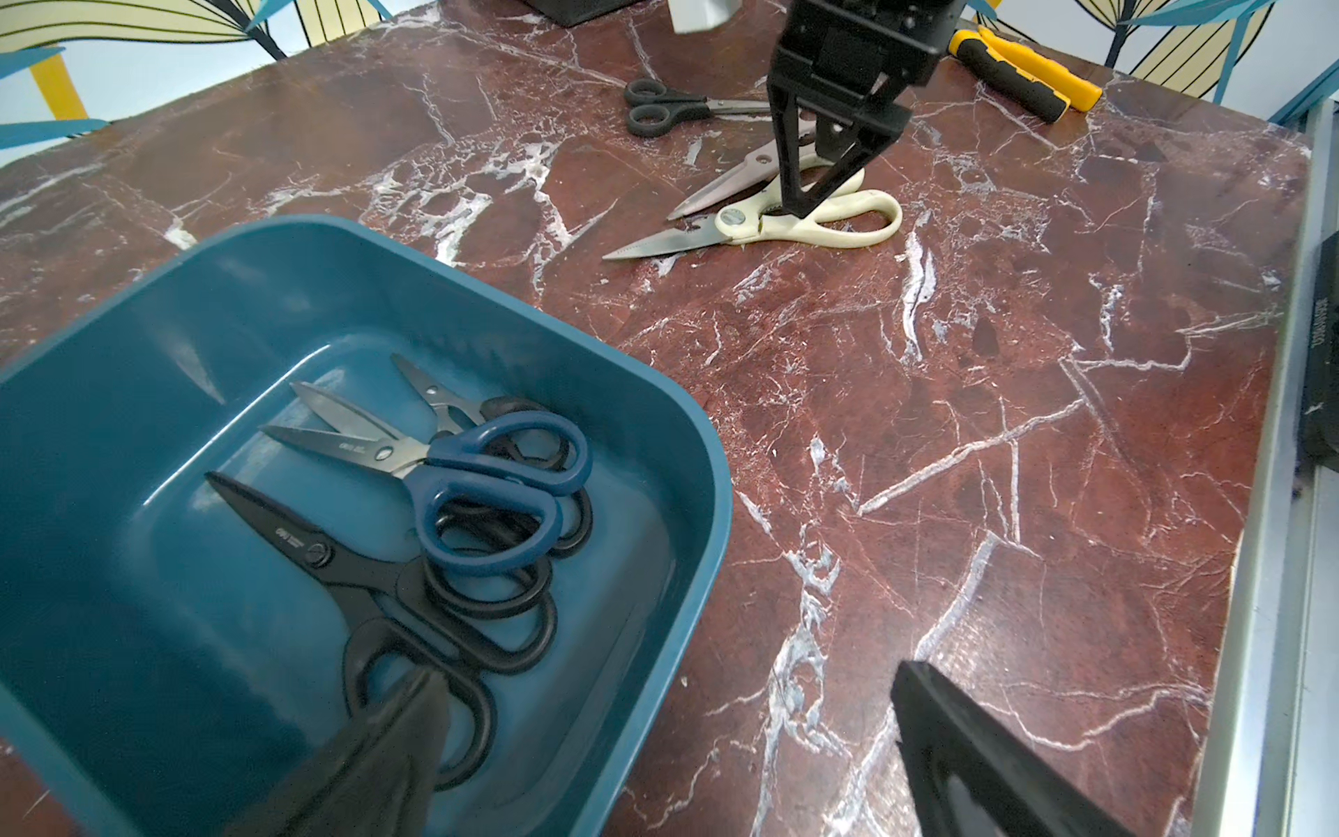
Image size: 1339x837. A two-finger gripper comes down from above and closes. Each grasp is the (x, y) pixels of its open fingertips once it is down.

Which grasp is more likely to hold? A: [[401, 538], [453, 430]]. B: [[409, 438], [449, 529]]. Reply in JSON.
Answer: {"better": "A", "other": "too_narrow"}

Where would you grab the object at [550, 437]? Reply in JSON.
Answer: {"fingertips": [[484, 418], [552, 604]]}

